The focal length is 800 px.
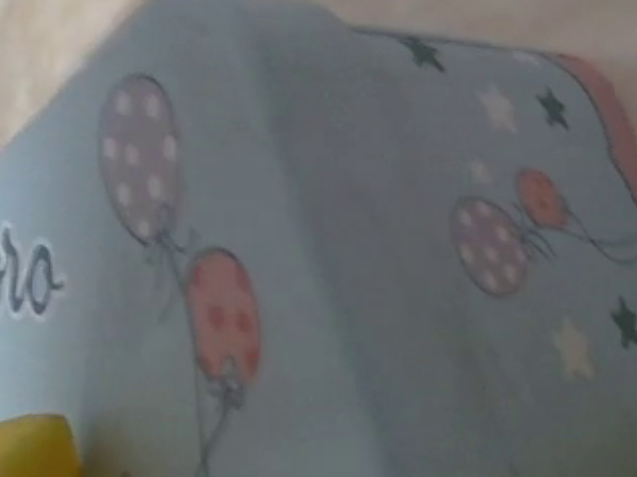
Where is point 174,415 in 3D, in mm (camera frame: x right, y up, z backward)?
(-15, -18, -87)

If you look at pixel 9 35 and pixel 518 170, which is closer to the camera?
pixel 518 170

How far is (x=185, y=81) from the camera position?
0.273 feet

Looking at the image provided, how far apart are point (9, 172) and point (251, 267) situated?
5.1 centimetres

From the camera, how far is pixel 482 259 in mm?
88

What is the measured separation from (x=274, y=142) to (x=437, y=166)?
2.2 cm

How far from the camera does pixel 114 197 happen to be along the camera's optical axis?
0.303 ft

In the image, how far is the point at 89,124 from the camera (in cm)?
9.6

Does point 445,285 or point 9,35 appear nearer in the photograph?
point 445,285

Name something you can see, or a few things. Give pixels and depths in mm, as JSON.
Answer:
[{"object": "light-blue cartoon-printed tin box", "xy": [348, 330], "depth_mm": 73}]

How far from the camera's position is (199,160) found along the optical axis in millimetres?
82

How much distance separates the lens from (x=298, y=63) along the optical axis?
0.269 feet

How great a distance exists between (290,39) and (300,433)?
39mm

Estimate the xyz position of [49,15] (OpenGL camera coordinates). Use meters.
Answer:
(-0.085, 0.071, -0.254)

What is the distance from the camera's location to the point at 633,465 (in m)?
0.091

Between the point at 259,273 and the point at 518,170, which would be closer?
the point at 259,273

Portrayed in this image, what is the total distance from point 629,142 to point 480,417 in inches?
2.42

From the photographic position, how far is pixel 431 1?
146 millimetres
